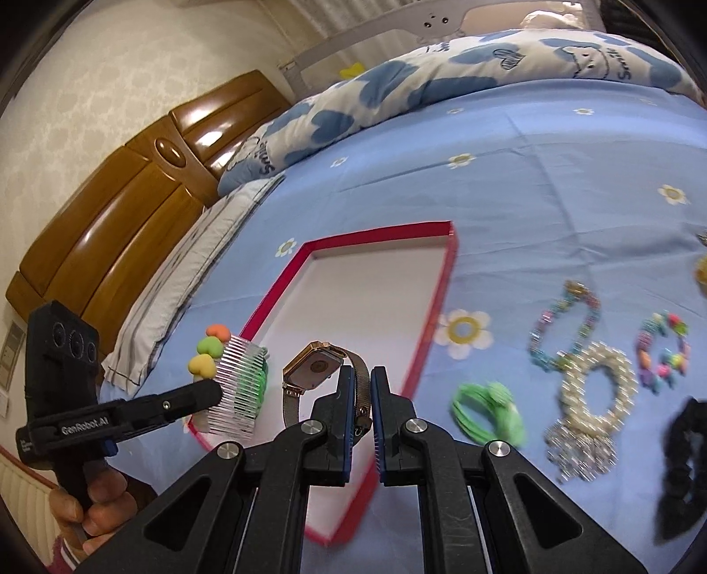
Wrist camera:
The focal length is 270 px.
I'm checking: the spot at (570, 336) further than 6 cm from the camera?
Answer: Yep.
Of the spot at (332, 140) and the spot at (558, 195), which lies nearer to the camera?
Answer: The spot at (558, 195).
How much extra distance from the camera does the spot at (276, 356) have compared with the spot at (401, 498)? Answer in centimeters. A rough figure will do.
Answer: 14 cm.
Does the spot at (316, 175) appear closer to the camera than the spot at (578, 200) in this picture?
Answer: Nope.
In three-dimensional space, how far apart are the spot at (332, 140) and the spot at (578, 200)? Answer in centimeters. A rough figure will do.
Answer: 74 cm.
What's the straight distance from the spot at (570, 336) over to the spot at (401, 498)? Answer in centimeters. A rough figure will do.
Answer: 16 cm.
